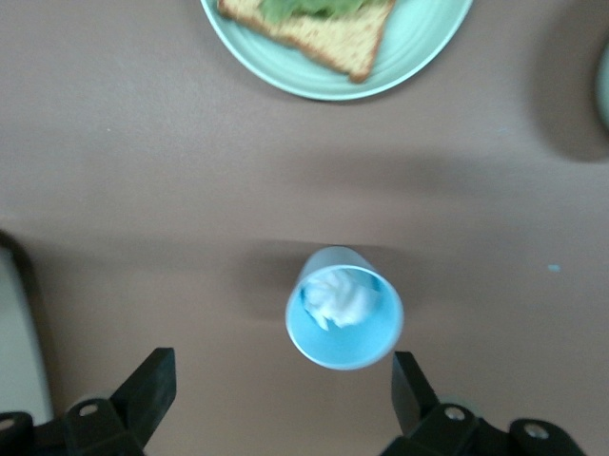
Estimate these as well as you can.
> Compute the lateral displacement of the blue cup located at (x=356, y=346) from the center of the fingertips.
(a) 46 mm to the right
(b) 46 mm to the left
a
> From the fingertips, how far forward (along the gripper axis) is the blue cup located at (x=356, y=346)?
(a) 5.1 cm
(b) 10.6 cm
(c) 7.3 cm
b
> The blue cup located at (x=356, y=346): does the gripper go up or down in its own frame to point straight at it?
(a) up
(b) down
b
